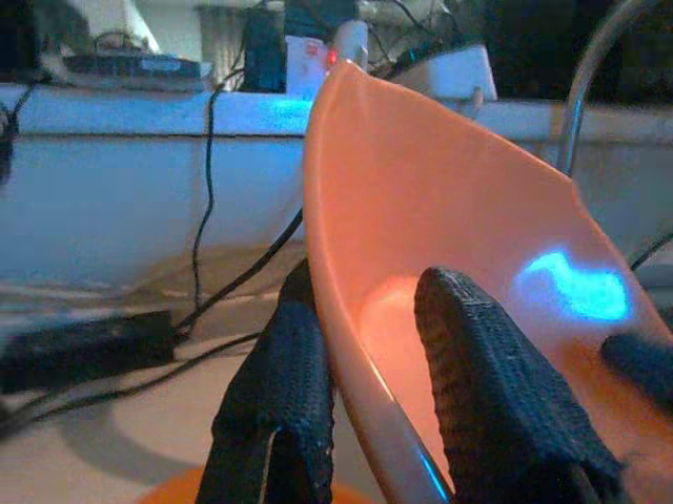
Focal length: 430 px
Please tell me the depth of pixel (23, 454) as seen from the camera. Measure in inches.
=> 11.2 in
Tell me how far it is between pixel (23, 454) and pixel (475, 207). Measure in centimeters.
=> 32.6 cm
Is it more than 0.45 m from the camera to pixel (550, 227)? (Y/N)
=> N
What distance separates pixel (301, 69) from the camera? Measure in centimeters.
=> 43.8 cm
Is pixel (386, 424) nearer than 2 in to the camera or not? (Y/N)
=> N
